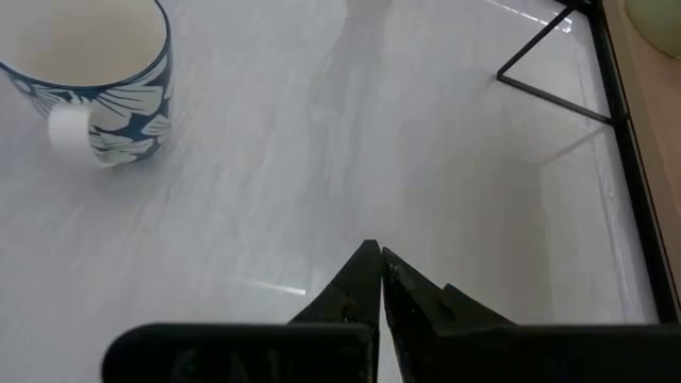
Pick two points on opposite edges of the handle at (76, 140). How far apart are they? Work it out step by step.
Real span ≈ 3.4 cm
Edge pixels: (62, 103), (87, 167)
Span in the image = sqrt((87 - 62)^2 + (167 - 103)^2) = 69 px
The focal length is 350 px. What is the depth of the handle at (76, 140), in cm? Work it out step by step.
Depth = focal length * real span / span in the image = 350 * 3.4 / 69 = 17.2 cm
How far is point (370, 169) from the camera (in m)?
0.333
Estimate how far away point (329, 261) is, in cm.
28.7
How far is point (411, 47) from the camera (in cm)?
41.6
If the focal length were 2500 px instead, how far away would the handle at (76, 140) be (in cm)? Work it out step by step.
Depth = focal length * real span / span in the image = 2500 * 3.4 / 69 = 123.2 cm
